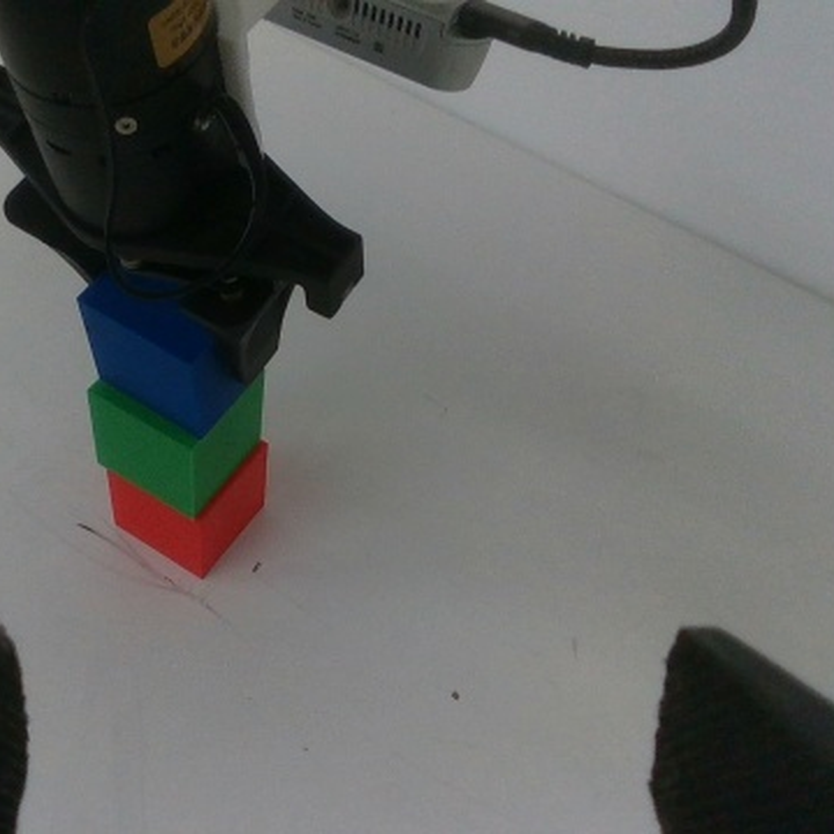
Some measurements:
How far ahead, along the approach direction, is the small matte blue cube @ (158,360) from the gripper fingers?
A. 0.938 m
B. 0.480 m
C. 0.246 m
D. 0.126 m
C

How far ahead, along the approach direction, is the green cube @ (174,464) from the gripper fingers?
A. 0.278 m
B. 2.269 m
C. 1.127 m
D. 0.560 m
A

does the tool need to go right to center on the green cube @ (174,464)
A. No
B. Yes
A

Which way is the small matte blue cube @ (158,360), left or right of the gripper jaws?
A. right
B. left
B

